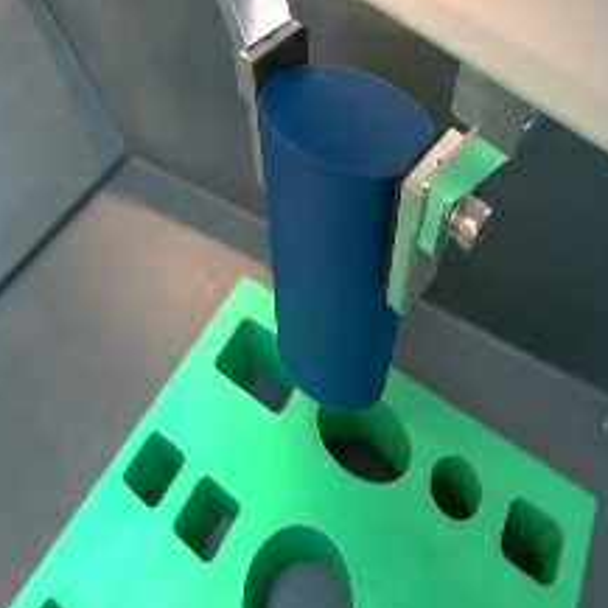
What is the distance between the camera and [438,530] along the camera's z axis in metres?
0.22

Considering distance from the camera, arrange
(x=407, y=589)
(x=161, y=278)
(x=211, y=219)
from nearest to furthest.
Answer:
(x=407, y=589)
(x=161, y=278)
(x=211, y=219)

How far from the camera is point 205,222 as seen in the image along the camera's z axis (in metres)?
0.41

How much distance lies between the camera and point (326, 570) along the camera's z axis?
0.26m

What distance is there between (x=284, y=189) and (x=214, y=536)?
0.20m

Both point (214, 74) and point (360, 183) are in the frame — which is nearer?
point (360, 183)

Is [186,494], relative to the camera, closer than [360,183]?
No

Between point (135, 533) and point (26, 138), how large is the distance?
0.32 metres

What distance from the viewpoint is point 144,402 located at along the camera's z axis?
32.3cm

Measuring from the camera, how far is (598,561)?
250 mm

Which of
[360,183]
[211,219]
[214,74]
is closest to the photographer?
[360,183]

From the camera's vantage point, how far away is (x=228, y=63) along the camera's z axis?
0.33m

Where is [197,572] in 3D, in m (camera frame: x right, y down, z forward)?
(-0.053, 0.101, 0.217)

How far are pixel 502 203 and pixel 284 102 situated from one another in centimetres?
19.1

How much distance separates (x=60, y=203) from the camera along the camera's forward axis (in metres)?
0.42

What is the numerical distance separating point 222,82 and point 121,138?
0.565ft

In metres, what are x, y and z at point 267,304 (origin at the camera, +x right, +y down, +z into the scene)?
(-0.024, 0.000, 0.296)

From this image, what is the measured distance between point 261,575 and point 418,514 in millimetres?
89

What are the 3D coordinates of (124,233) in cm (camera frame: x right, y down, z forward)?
(-16.6, -4.9, 41.0)

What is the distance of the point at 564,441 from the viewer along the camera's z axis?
0.28 m

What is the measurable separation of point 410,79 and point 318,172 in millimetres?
171

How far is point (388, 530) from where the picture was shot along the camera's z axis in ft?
0.72

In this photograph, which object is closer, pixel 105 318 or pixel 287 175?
pixel 287 175
